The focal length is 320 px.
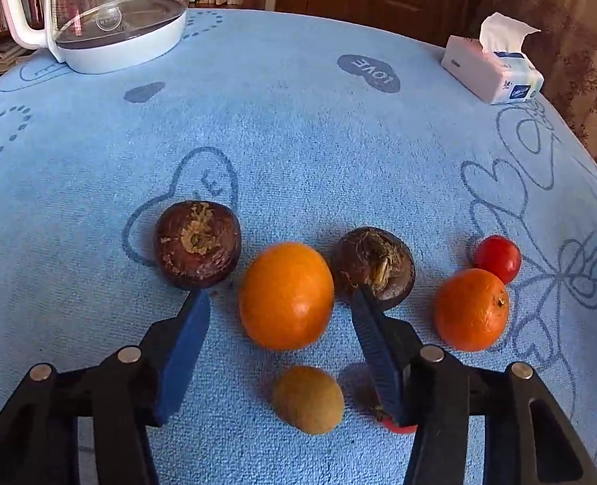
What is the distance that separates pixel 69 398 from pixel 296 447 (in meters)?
0.086

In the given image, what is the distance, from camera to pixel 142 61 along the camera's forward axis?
9.44 inches

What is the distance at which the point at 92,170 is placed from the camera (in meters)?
0.163

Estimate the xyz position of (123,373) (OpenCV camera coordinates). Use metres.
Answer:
(-0.043, 0.034, 0.067)

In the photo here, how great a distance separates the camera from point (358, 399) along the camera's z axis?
0.124m

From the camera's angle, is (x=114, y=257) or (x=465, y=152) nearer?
(x=114, y=257)

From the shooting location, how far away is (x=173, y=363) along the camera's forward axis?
0.253 feet

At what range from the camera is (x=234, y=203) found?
0.554 ft

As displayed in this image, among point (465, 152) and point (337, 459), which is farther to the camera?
point (465, 152)

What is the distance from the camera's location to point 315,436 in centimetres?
11.3

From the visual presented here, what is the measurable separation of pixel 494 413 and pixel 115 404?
0.092 meters

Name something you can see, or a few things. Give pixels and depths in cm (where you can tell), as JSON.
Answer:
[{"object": "white tissue pack", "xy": [492, 69], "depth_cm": 26.8}, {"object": "small red fruit", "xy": [392, 425]}, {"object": "small tan oval fruit", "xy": [308, 398], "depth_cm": 10.3}, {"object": "red cherry tomato", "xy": [498, 258], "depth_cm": 15.0}, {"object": "dimpled orange mandarin", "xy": [471, 309], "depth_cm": 12.3}, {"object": "dark brown rough-skinned round fruit", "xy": [197, 243], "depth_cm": 13.2}]

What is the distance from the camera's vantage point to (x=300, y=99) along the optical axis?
22.9 cm

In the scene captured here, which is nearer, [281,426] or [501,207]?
[281,426]

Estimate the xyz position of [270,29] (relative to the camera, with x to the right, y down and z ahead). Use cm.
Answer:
(-2.9, -24.2, 30.7)

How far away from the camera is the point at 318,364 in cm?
13.0

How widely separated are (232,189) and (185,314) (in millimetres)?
94

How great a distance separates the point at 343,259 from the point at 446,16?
4.424ft
